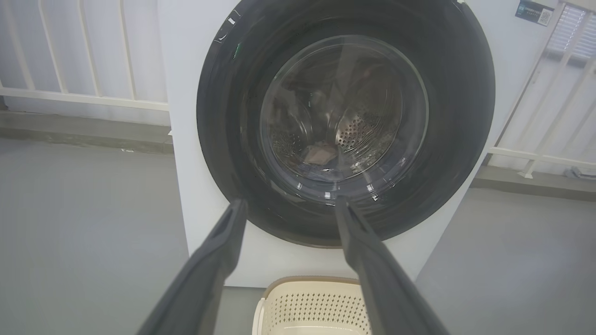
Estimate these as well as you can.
What is the true 3D distance from point (73,259) to the clothes located at (321,153)? Round it. Spell it out. seventy-three centimetres
what is distance of point (318,53) to the camera
Round it. Spell it out. thirty-five centimetres
The clothes located at (321,153) vs point (134,178), which is nearer the lens? the clothes located at (321,153)
Point (104,220) vs point (423,135), which is nearer the lens? point (423,135)
How far is point (318,53) from point (93,222)? Round it. Spell it out. eighty-eight centimetres
How do point (110,57) and point (73,259) compare, which is closer to the camera? point (73,259)
From this vantage point, how far off is point (93,222)? Round it. Spell it out. seventy-two centimetres
